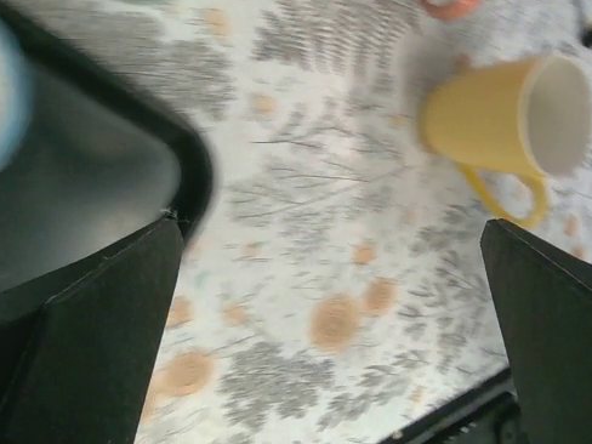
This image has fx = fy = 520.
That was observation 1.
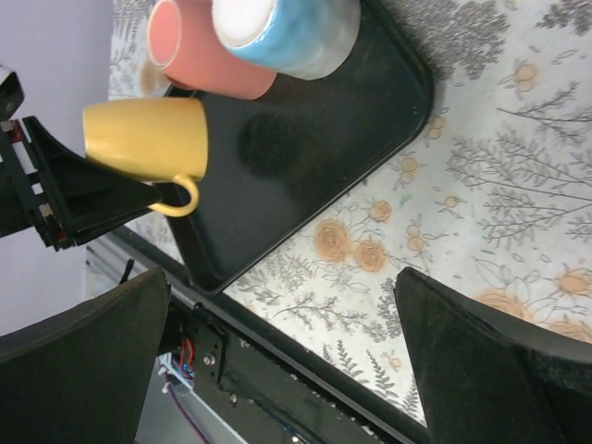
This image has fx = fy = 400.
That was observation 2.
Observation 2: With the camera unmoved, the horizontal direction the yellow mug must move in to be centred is right.
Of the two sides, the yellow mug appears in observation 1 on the right.
